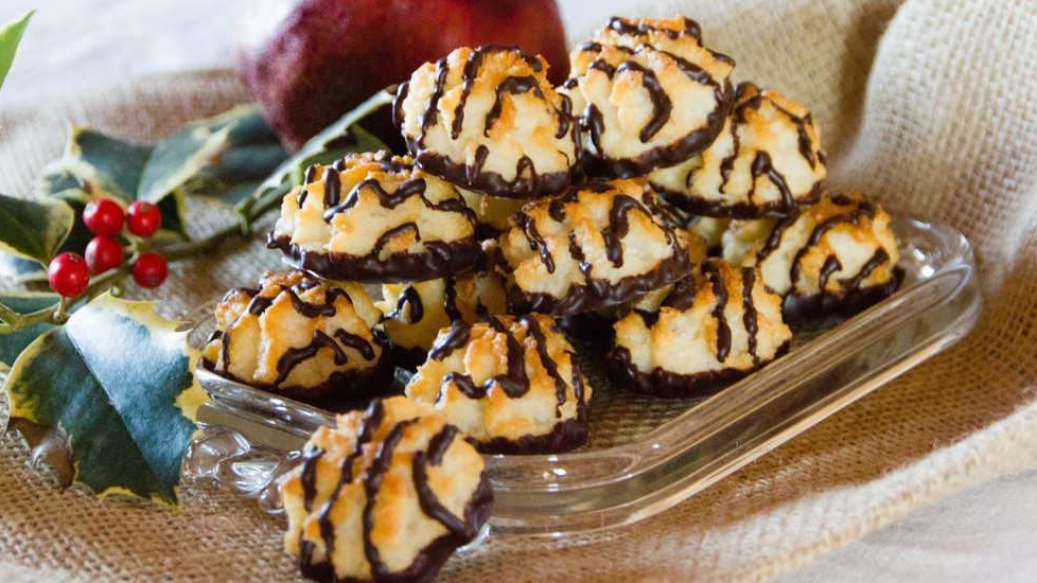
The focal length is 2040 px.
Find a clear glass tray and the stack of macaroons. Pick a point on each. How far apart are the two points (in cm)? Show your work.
Clear glass tray: at (646, 426), depth ≈ 47.4 cm
Stack of macaroons: at (531, 271), depth ≈ 46.6 cm
Offset in the image plane ≈ 4.5 cm
Depth offset = 47.4 − 46.6 = 0.8 cm
Distance = √(offset in the image plane² + depth offset²) = √(4.5² + 0.8²) = 4.6 cm
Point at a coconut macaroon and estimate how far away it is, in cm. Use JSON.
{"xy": [385, 498], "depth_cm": 41.2}
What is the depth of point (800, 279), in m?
0.511
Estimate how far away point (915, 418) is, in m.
0.490
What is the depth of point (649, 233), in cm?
46.9
